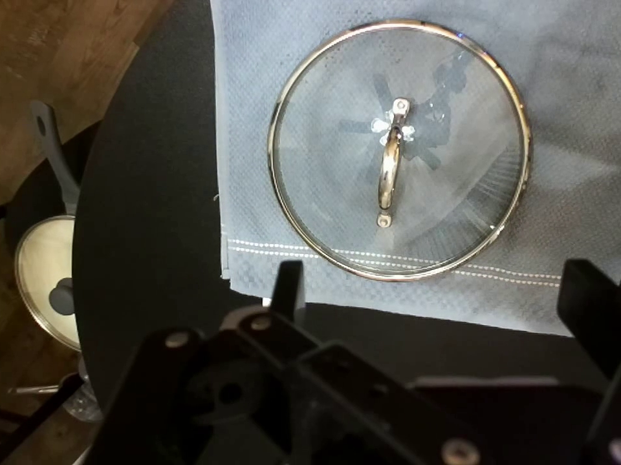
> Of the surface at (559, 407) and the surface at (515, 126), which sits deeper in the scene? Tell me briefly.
The surface at (515, 126), by depth.
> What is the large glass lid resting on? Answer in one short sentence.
It is resting on a grey-blue cloth spread over a black table.
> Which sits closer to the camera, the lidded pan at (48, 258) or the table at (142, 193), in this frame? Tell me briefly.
the table
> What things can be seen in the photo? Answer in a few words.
Glass lid, cloth, black table, lidded pan, gripper
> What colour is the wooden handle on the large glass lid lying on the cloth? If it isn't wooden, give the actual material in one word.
Metal
